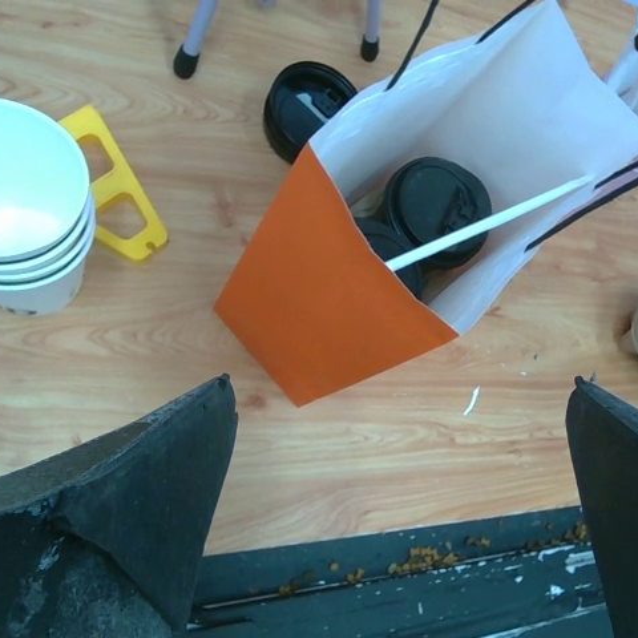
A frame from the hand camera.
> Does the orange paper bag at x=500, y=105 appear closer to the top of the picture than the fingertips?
yes
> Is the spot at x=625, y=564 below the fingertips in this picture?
yes
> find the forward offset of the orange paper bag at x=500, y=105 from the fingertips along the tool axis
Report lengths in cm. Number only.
30
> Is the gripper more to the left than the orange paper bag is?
yes
